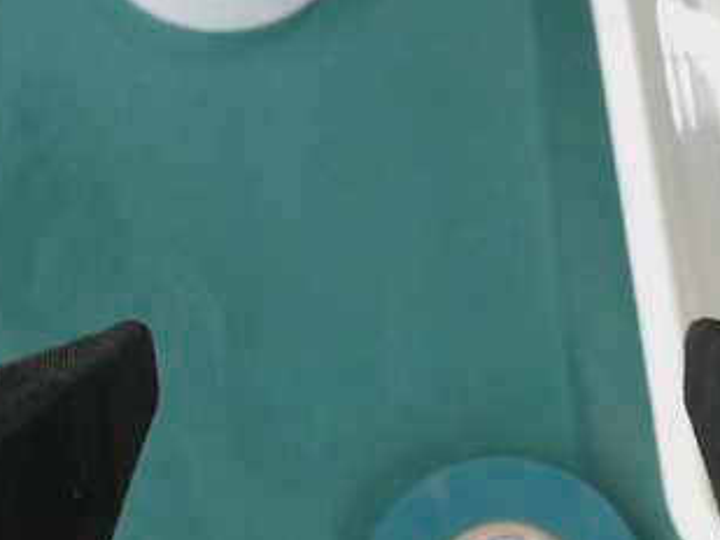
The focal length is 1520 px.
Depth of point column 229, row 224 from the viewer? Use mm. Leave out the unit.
420
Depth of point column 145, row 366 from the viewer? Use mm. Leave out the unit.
158
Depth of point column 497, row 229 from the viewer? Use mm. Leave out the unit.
420
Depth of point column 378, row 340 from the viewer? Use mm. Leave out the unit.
405
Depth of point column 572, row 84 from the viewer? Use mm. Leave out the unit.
441
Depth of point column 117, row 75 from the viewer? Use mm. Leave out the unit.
441
